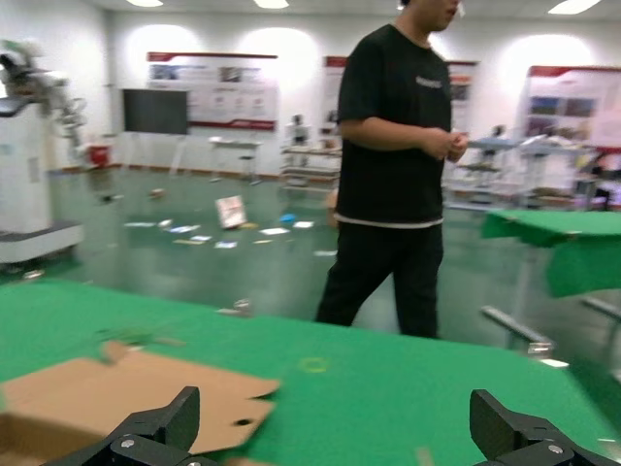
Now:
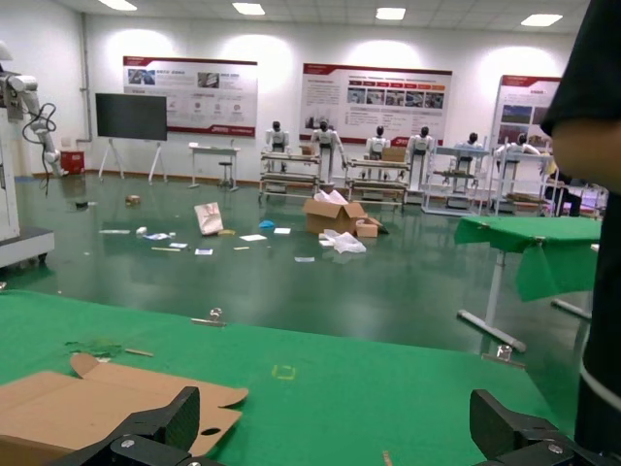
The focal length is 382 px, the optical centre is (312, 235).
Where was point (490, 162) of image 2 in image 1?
[516, 155]
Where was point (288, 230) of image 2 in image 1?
[309, 224]
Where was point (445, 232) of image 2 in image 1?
[470, 227]
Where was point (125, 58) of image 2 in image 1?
[149, 54]
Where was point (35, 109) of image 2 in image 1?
[63, 104]
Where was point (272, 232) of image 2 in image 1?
[293, 226]
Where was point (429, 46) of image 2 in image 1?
[453, 36]
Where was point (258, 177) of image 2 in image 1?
[278, 171]
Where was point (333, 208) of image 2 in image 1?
hidden
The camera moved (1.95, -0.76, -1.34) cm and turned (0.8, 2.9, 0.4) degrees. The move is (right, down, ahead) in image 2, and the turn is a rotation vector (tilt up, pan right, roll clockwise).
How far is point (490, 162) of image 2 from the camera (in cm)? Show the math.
In image 1: (516, 155)
Lens distortion: small
With the camera's turn undone = (516, 155) rotated by (-0.8, -2.9, -0.4) degrees = (491, 161)
Disparity in x = 491 − 490 = 1 px, too small to triangulate
Depth ≈ 614.5 cm
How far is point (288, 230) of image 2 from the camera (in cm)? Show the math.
In image 1: (309, 224)
Lens distortion: small
With the camera's turn undone = (309, 224) rotated by (-0.8, -2.9, -0.4) degrees = (290, 229)
Disparity in x = 290 − 288 = 2 px, too small to triangulate
Depth ≈ 454.6 cm
